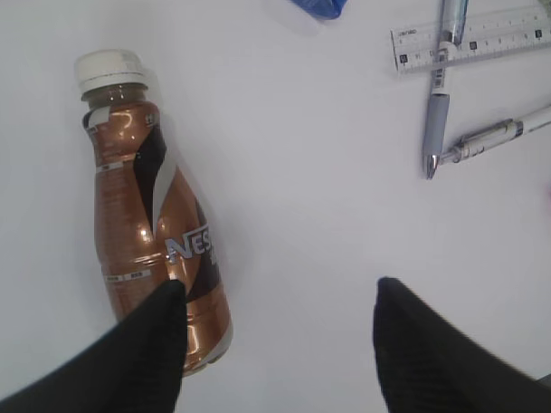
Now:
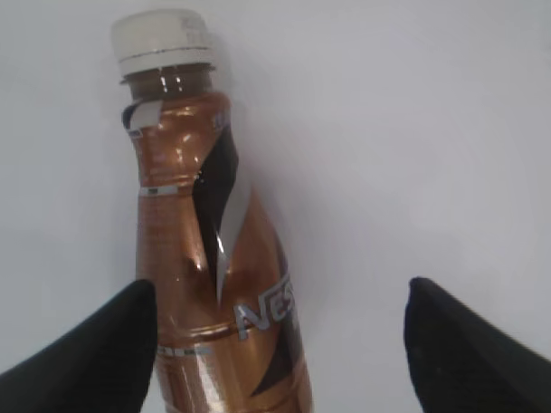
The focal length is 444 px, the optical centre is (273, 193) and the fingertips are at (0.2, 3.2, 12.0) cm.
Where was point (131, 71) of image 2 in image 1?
[89, 89]
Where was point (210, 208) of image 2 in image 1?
[145, 176]
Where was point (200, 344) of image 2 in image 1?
[142, 269]
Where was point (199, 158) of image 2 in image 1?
[137, 143]
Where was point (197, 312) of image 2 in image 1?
[139, 247]
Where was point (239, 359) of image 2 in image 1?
[170, 277]
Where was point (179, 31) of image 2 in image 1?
[121, 62]
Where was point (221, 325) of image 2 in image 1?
[157, 255]
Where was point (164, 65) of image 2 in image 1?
[111, 84]
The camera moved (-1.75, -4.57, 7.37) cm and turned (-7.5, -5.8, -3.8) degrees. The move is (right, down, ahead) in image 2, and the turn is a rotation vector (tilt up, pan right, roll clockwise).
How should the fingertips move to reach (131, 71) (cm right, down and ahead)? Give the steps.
Same point in image 1: (89, 89)
Lens distortion: small
Without the rotation = (89, 89) rotated by (7.5, 5.8, 3.8) degrees = (142, 20)
Parallax in y = 20 - 71 = -51 px
Pixels from centre = 20 - 193 = -173 px
Depth = (focal length * move down - pixels from centre * move ahead) / parallax = (444 * (-4.57) - (-173) * 7.37) / (-51) = (-2029.08 - (-1275.01)) / (-51) = -754.07 / (-51) = 14.8 cm
Right of the camera = (x - centre x) * depth / focal length = (131 - 273) * 14.8 / 444 = -4.7 cm
Down from the camera = (y - centre y) * depth / focal length = (71 - 193) * 14.8 / 444 = -4.1 cm
Offset = (right, down, depth) - fingertips = (-4.7, -4.1, 14.8) - (0.2, 3.2, 12.0) = (-4.9, -7.3, 2.8) cm
Between the fingers? no
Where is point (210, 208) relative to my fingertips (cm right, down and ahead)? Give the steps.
Same point in image 1: (145, 176)
Lens distortion: small
Without the rotation = (145, 176) rotated by (7.5, 5.8, 3.8) degrees = (194, 111)
Parallax in y = 111 - 208 = -97 px
Pixels from centre = 111 - 193 = -82 px
Depth = (focal length * move down - pixels from centre * move ahead) / parallax = (444 * (-4.57) - (-82) * 7.37) / (-97) = (-2029.08 - (-604.34)) / (-97) = -1424.74 / (-97) = 14.7 cm
Right of the camera = (x - centre x) * depth / focal length = (210 - 273) * 14.7 / 444 = -2.1 cm
Down from the camera = (y - centre y) * depth / focal length = (208 - 193) * 14.7 / 444 = 0.5 cm
Offset = (right, down, depth) - fingertips = (-2.1, 0.5, 14.7) - (0.2, 3.2, 12.0) = (-2.3, -2.7, 2.7) cm
Between the fingers? no
